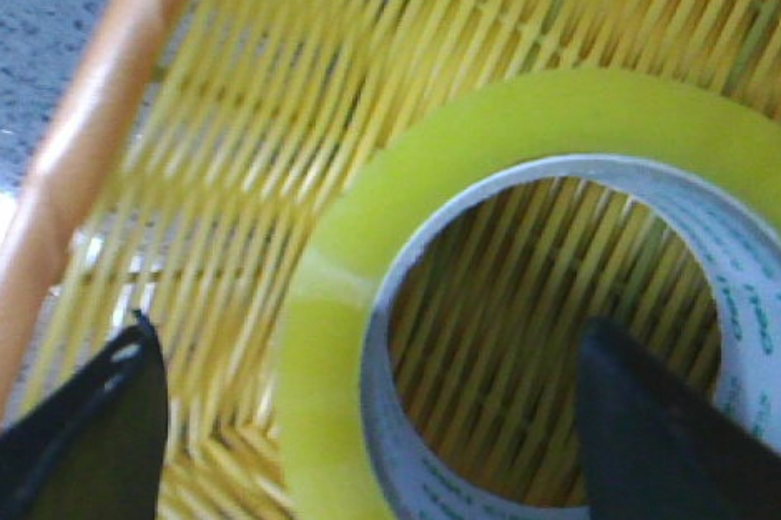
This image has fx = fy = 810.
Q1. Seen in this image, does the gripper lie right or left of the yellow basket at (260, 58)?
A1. Right.

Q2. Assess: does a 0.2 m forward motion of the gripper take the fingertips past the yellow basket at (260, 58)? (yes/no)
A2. Yes.

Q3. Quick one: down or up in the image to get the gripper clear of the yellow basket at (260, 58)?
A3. Down.

